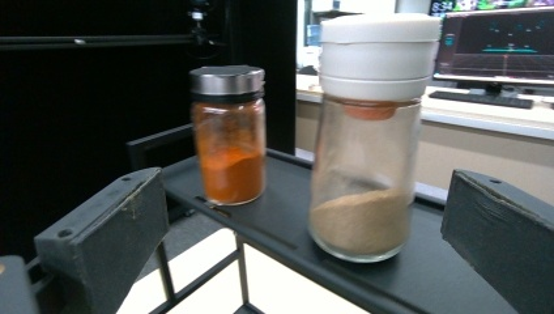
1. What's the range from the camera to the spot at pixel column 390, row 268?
0.181 m.
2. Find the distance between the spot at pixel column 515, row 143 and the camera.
1.201 m.
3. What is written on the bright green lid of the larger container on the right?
The larger container's lid is not green; it is white.
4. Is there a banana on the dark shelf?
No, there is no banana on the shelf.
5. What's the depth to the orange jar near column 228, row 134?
0.222 m.
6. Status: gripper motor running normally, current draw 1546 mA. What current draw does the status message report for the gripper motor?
The reported current draw is 1546 mA.
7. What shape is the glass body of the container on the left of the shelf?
It is roughly cylindrical.
